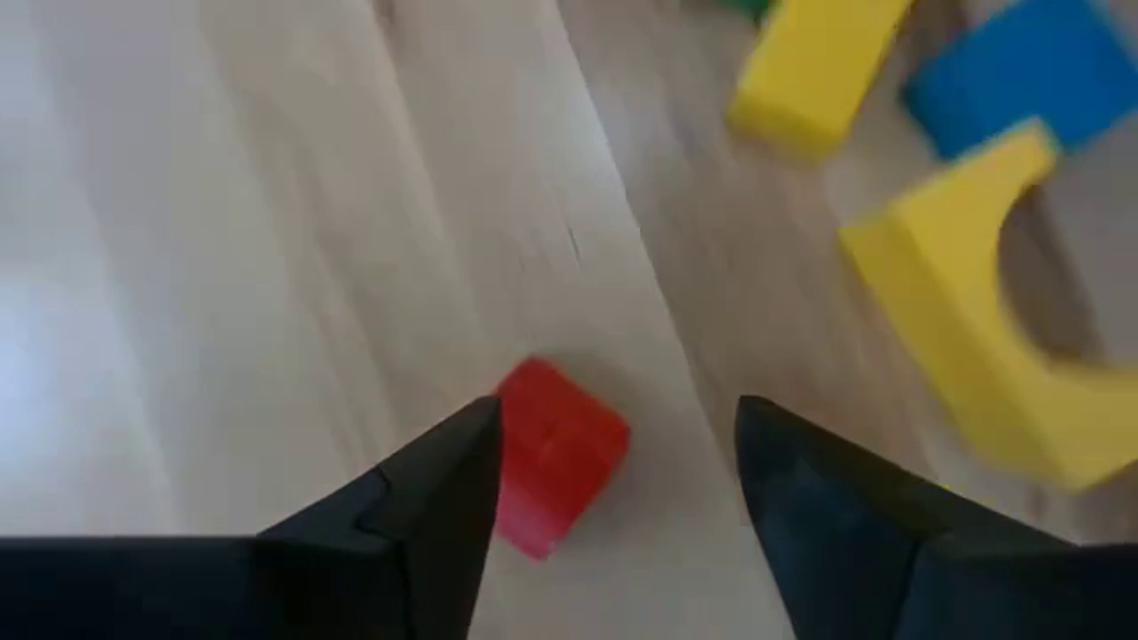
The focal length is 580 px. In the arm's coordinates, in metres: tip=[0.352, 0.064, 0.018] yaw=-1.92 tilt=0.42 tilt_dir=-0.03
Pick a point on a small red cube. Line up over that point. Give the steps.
Small red cube: pixel (555, 454)
Spot straight below the gripper: (631, 410)
Offset right in the image ≈ -0.016 m
Offset up in the image ≈ -0.008 m
Image right, in the arm's axes = (cos(yaw), sin(yaw)) = (cos(-1.92), sin(-1.92)) = (-0.342, -0.940)
Image up, in the arm's axes = (-sin(yaw), cos(yaw)) = (0.940, -0.342)
Move = offset right × image right + offset up × image up = -0.016 × (-0.342, -0.940) + (-0.008) × (0.940, -0.342) = (-0.002, 0.018) m
New position = tip + move = (0.352, 0.064) + (-0.002, 0.018) = (0.350, 0.082) m
Distance to move = √((-0.002)² + 0.018²) = 0.018 m
Already lined up (within 0.02 m)? 0.018 < 0.02, so yes
